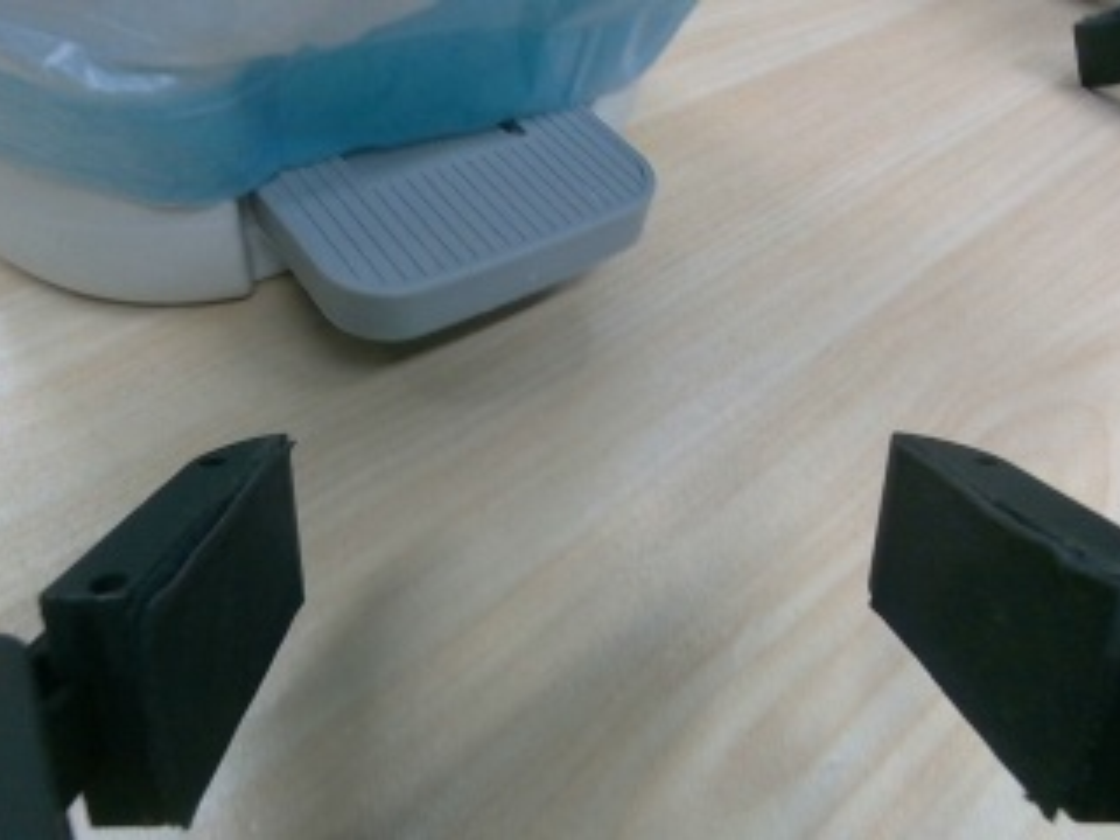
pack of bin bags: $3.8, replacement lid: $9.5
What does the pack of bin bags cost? The pack of bin bags costs $3.8.
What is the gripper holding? Nothing, its jaws are empty
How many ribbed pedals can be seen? One
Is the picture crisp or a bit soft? A bit soft and blurry
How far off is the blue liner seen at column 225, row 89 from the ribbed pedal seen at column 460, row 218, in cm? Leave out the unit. 4.1
